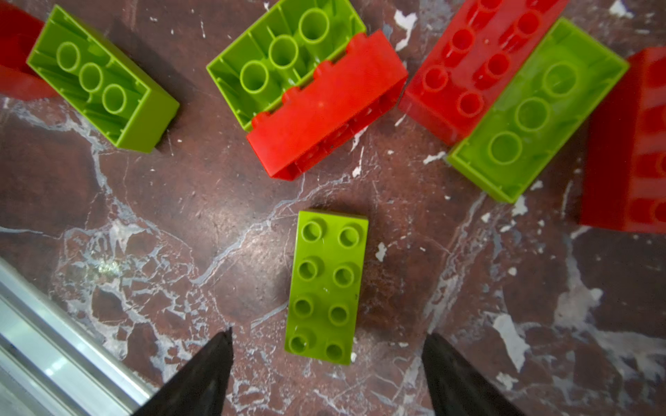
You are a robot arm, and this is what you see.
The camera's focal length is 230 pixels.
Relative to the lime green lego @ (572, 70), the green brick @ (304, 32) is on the left in the image.
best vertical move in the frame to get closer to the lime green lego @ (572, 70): up
